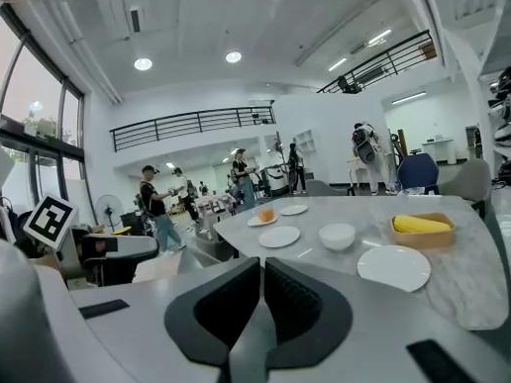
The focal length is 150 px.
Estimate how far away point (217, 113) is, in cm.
492.1
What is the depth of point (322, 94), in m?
3.670
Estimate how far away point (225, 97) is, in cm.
512.3
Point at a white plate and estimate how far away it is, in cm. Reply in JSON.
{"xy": [278, 237], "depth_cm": 52.6}
